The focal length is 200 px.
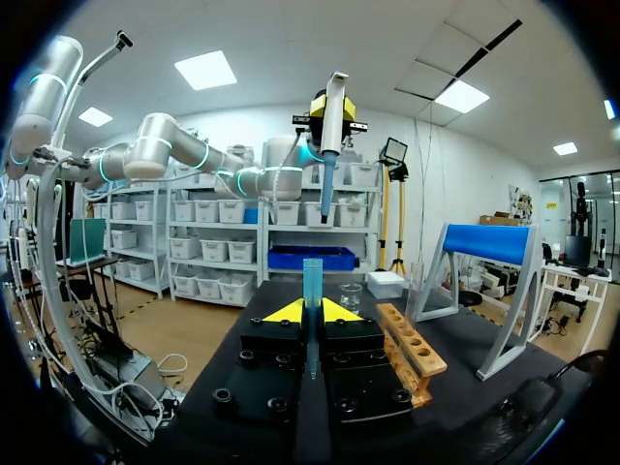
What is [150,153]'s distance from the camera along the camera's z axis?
37.6 cm

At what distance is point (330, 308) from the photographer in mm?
105

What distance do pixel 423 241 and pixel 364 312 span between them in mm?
2457

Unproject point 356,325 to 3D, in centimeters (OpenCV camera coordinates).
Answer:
(2.0, 4.6, 8.8)

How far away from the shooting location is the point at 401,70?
155.2 centimetres

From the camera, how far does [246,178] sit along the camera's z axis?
62.6 cm

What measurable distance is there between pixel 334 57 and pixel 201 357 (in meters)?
2.877

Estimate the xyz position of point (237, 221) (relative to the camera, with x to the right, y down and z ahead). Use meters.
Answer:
(-0.768, -0.058, 1.959)

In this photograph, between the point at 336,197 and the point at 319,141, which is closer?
the point at 319,141

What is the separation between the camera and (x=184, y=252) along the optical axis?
195.2cm

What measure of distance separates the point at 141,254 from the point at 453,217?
4.450 meters

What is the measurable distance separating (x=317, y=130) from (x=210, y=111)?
302.3cm

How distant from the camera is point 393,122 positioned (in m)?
2.525

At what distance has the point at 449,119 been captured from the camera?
230.5cm

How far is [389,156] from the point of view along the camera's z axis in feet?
5.875

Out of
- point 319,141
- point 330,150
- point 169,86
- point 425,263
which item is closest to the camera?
point 330,150

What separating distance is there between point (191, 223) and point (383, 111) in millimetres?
2903

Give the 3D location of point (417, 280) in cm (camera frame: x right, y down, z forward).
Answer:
(15.4, 8.0, 27.3)

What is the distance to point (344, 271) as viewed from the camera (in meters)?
1.966

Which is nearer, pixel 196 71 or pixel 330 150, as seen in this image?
pixel 330 150

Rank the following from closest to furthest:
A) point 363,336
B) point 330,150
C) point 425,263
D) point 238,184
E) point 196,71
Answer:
1. point 363,336
2. point 330,150
3. point 238,184
4. point 196,71
5. point 425,263

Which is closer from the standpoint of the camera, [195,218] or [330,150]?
[330,150]

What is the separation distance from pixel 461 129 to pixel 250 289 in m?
3.949
